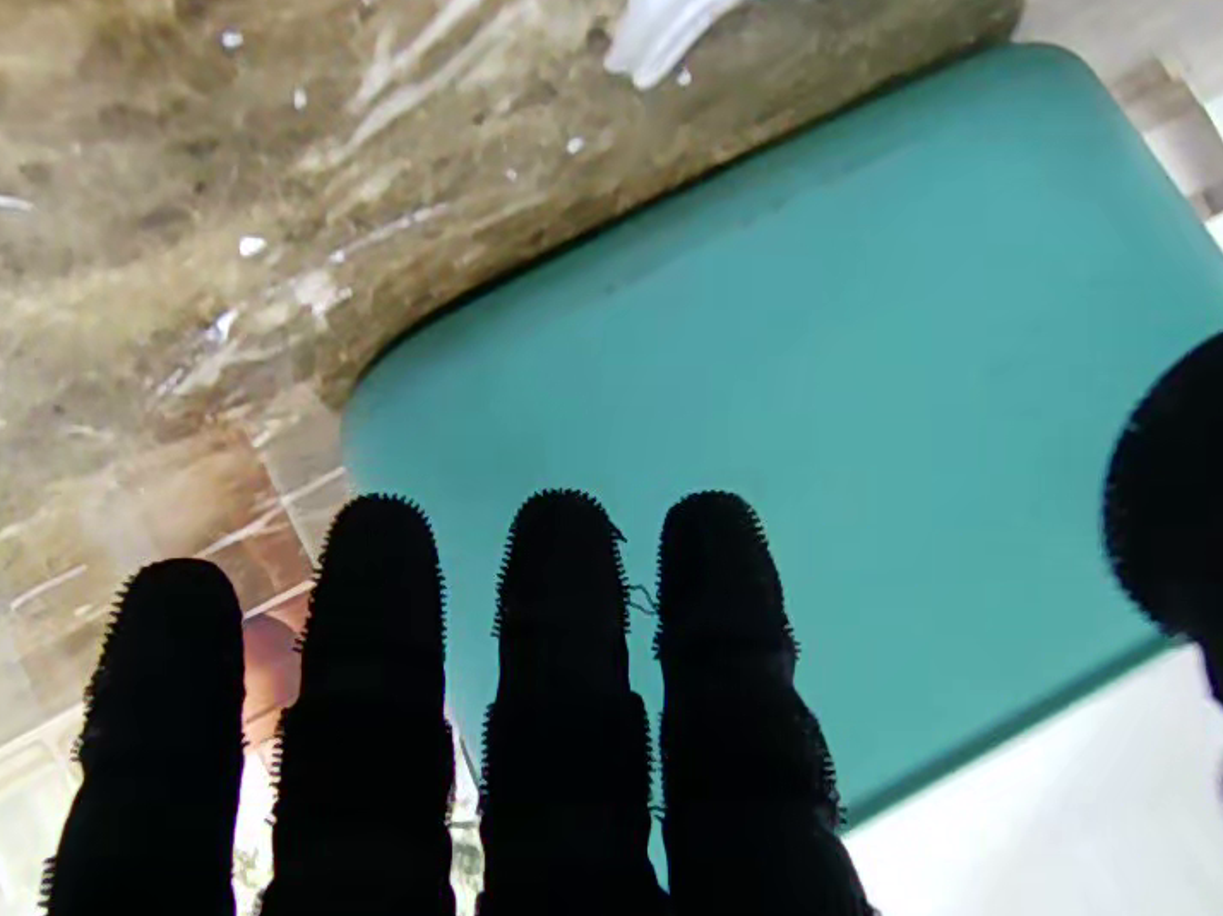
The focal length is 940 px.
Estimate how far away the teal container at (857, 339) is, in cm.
21.9
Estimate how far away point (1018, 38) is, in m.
0.25
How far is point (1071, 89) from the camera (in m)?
0.24
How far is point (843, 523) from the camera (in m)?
0.22
